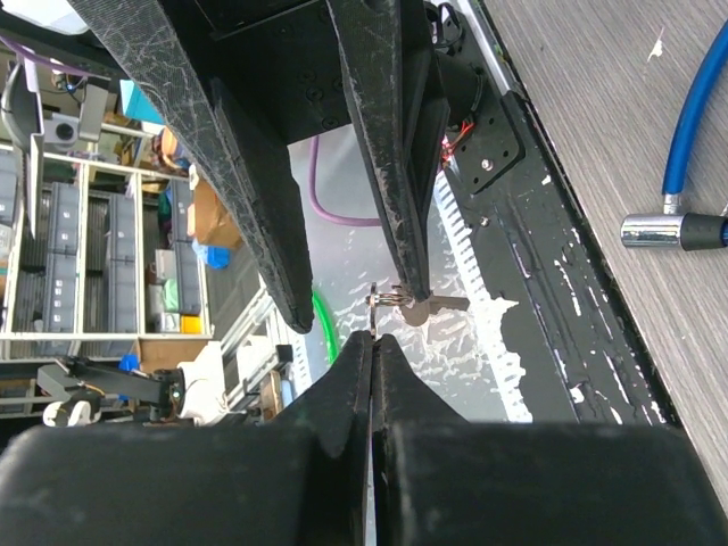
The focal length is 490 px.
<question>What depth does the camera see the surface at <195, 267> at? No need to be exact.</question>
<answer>About 13 feet.</answer>
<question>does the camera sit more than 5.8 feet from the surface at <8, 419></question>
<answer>yes</answer>
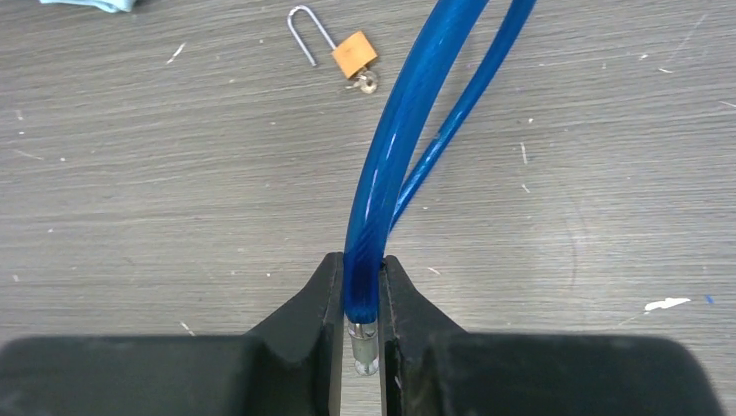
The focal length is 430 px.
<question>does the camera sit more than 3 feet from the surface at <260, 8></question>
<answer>no</answer>
